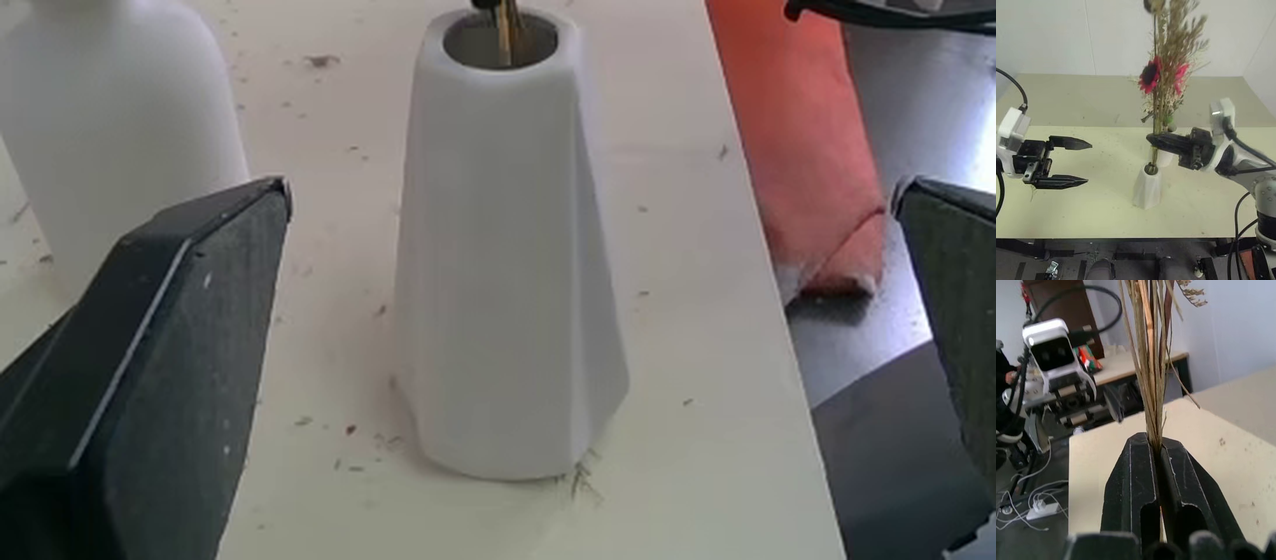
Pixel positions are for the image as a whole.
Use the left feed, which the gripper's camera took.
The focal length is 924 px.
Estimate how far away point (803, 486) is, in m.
0.286
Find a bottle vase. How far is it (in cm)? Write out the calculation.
Location: (113, 105)
Endpoints: (3, 138), (218, 46)
Apparent size = √((218 - 3)² + (138 - 46)²) = 234 px
Real size ≈ 7.2 cm
Distance = focal length · real size / apparent size = 924 · 7.2 / 234 = 28.4 cm
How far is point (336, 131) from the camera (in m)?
0.427
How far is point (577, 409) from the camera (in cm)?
27.4
